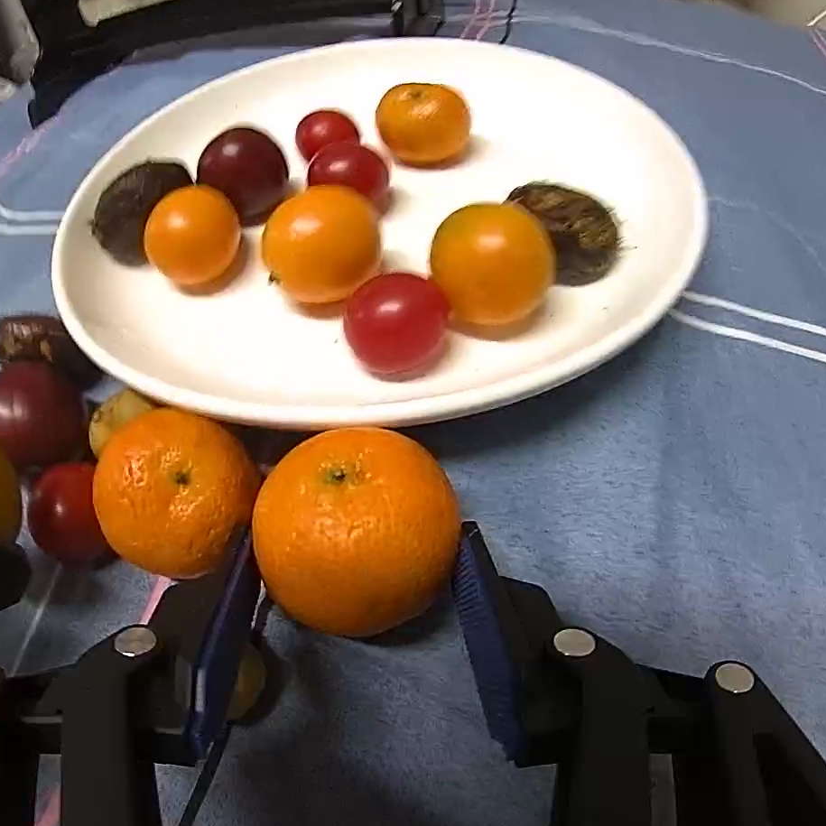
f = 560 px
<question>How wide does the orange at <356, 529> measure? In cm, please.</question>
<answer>Roughly 4.4 cm.</answer>
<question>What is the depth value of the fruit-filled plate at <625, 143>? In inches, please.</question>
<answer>I'd estimate 7.9 in.</answer>
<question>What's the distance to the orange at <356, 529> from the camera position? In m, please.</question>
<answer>0.101 m.</answer>
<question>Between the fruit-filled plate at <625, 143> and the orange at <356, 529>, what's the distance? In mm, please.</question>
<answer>I'd say 203 mm.</answer>
